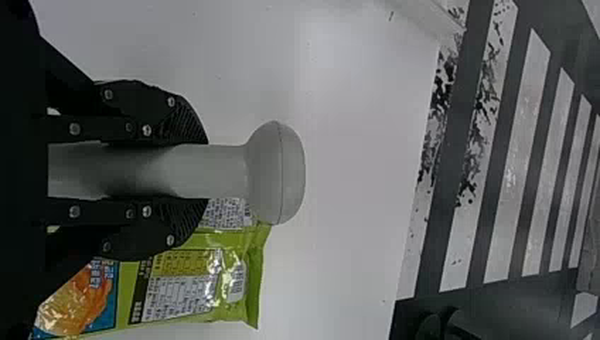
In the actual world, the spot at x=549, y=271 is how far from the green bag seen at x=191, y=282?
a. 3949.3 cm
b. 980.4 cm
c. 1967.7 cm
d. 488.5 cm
d. 488.5 cm
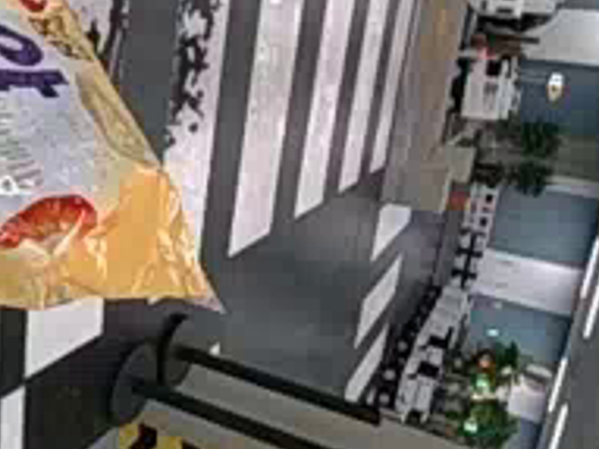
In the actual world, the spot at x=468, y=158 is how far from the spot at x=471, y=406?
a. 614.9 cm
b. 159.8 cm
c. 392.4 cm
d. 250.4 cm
c. 392.4 cm
